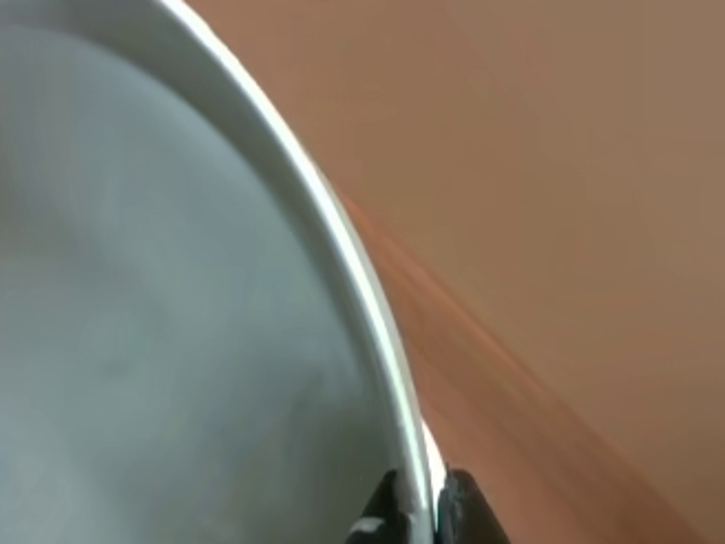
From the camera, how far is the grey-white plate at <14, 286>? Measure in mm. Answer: That's 131 mm.
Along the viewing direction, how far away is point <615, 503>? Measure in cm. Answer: 67.0 cm or so.
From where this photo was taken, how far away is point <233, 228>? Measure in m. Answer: Depth: 0.108 m.
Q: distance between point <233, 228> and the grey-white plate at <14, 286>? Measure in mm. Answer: I'd say 49 mm.
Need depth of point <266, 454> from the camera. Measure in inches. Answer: About 4.4 in from the camera.
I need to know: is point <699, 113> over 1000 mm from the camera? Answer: No
